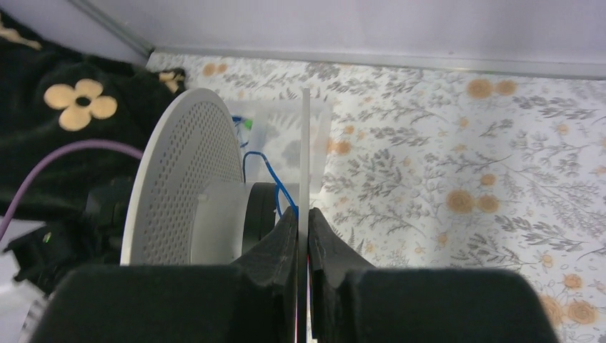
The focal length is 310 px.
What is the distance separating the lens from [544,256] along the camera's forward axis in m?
0.44

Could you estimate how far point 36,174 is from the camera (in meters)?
0.53

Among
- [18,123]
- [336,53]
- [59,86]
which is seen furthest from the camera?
[336,53]

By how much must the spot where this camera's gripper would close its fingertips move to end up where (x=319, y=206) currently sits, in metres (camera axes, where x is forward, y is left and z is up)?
(0.433, -0.025, -0.042)

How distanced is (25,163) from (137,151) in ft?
0.56

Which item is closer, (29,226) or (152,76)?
(152,76)

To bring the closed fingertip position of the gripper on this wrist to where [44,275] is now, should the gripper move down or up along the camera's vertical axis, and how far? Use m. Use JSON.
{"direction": "down", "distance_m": 0.103}

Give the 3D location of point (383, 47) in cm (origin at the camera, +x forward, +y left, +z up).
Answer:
(60.3, -15.2, 25.0)

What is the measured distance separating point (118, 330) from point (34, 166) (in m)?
0.67

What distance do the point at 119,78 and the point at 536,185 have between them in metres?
0.77

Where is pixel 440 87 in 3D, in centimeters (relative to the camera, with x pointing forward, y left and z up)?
(55.9, -24.5, 15.9)

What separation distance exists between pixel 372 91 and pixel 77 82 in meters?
0.55

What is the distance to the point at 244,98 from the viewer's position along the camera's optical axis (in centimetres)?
71.4

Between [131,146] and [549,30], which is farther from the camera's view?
[131,146]

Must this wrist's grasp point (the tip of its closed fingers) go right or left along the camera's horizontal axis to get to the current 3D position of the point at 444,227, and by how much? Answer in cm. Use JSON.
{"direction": "right", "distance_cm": 22.5}

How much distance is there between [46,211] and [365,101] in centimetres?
65.2

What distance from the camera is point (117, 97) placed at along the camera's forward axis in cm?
58.7

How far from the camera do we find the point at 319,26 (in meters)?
0.60

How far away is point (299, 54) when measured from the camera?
27.33 inches

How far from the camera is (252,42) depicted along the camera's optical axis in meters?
0.72

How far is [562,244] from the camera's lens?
436mm

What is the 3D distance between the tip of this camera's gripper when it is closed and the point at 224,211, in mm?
51

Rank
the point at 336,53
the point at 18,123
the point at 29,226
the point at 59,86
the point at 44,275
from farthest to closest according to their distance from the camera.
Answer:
the point at 29,226 → the point at 336,53 → the point at 59,86 → the point at 18,123 → the point at 44,275

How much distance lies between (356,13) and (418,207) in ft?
1.16

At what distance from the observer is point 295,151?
63.1 cm

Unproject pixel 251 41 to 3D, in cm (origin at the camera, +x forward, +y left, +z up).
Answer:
(71.8, 12.8, 31.2)

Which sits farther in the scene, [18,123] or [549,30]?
[18,123]
